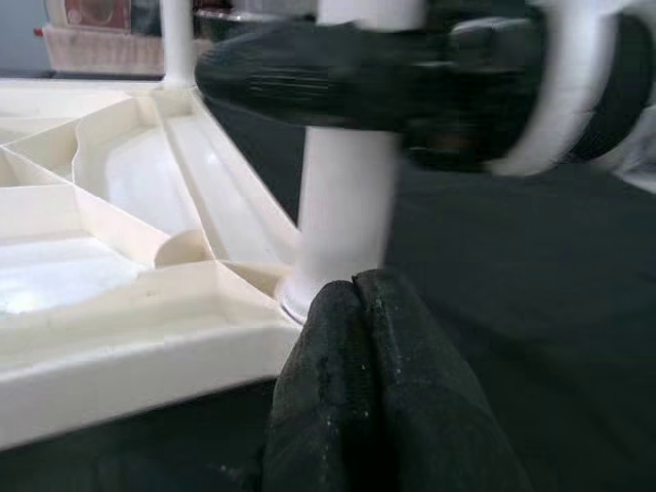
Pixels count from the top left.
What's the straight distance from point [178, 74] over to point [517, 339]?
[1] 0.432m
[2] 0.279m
1
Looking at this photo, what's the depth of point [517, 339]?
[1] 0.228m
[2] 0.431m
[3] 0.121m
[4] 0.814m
1
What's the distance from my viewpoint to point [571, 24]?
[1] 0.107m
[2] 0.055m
1
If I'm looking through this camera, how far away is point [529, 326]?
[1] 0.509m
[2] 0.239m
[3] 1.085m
2
